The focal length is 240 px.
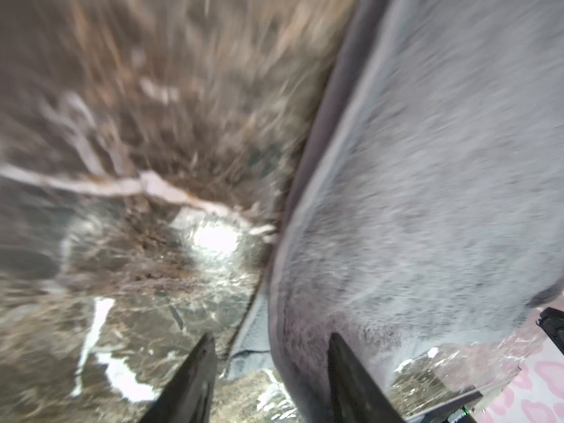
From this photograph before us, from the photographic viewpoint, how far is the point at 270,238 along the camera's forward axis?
4.27 inches

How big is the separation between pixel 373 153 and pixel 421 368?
0.303 m

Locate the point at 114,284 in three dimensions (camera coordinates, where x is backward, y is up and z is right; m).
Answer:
(-0.088, -0.026, -0.064)

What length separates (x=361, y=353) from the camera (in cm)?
16.6

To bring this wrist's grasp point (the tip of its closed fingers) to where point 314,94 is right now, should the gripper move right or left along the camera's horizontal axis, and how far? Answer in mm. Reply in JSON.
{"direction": "right", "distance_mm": 17}

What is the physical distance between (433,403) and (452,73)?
513mm

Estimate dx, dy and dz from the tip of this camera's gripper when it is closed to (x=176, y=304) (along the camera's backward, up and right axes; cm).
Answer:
(-0.9, 1.2, -4.2)

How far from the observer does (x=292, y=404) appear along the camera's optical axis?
0.650 ft

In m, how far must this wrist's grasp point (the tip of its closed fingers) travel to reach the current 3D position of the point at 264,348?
0.058

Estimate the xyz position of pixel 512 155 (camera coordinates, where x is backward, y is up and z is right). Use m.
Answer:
(-0.114, 0.024, 0.106)

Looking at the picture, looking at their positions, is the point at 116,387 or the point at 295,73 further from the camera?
the point at 116,387

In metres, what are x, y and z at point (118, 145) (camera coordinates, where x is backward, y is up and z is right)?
(-0.069, 0.019, -0.049)

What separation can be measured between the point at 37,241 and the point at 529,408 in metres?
0.987

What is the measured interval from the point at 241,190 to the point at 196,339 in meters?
0.079

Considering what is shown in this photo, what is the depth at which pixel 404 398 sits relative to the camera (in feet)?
1.065

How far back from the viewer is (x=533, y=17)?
0.089 m

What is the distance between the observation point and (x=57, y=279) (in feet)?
0.257

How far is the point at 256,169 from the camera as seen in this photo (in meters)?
0.090

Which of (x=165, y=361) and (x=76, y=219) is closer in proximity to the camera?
(x=76, y=219)

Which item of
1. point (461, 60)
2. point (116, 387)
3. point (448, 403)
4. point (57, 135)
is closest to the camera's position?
point (57, 135)

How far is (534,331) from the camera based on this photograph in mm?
460

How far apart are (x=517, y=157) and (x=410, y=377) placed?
0.272 metres

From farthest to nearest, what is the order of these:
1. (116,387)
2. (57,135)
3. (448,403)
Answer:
(448,403) > (116,387) > (57,135)

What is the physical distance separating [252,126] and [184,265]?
59mm

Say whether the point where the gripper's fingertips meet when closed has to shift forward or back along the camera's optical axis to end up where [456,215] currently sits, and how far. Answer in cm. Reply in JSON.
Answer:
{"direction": "forward", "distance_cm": 2.6}

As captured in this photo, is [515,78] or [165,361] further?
[165,361]

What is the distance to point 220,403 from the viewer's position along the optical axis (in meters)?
0.153
